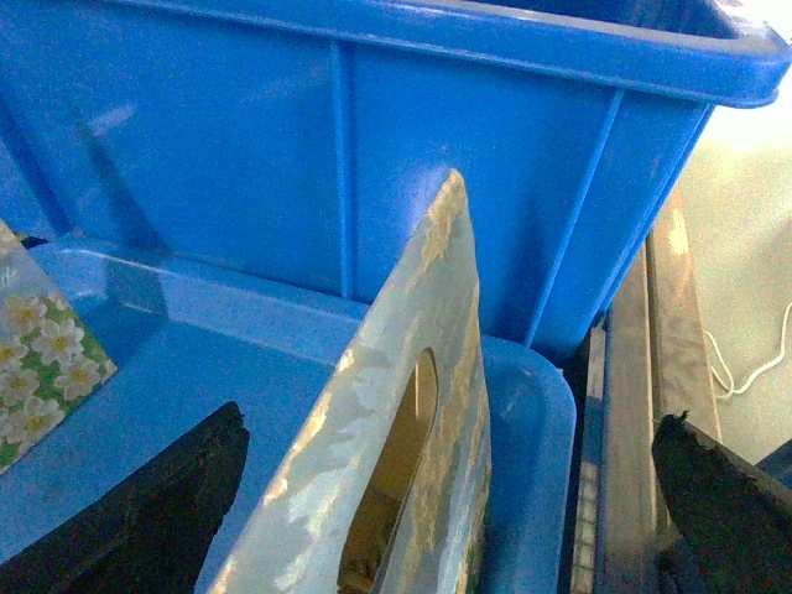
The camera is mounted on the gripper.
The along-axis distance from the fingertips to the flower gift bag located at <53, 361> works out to 10.7 centimeters.
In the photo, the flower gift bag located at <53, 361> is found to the left of the gripper.
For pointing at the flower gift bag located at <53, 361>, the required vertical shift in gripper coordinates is down.
